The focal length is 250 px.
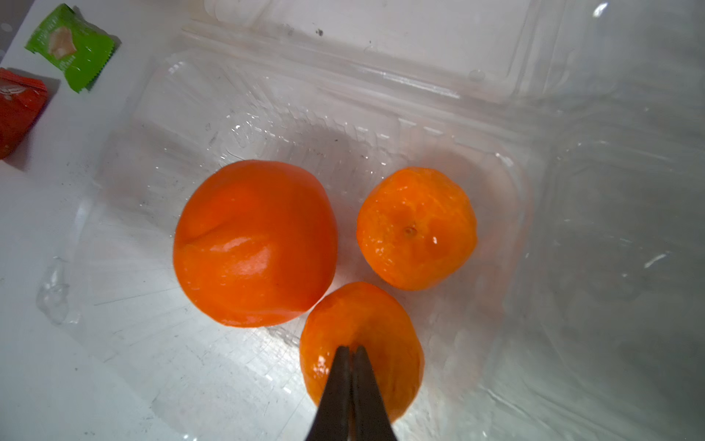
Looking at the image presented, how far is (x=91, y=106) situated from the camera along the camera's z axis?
224mm

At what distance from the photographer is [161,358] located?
7.02 inches

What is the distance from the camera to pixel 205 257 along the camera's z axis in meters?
0.099

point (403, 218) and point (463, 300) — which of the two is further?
point (463, 300)

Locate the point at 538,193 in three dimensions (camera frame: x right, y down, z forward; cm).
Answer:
(10.7, -1.3, 14.1)

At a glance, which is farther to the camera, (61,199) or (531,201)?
(61,199)

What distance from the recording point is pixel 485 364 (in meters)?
0.136

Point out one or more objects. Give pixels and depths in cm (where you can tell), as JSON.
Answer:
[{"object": "green packet", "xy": [71, 45], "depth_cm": 21.8}, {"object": "red-orange snack packet", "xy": [18, 110]}]

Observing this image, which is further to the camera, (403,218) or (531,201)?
(531,201)

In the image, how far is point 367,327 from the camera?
0.103 metres

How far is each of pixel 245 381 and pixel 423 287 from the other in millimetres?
133

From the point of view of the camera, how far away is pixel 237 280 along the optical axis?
99 mm

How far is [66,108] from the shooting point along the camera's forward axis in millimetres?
230

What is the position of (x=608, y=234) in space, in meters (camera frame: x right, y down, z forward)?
(0.138, 0.008, 0.132)

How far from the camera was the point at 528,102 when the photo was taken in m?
0.148

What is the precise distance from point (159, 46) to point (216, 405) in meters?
0.271

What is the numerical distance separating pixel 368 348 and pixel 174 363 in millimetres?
160
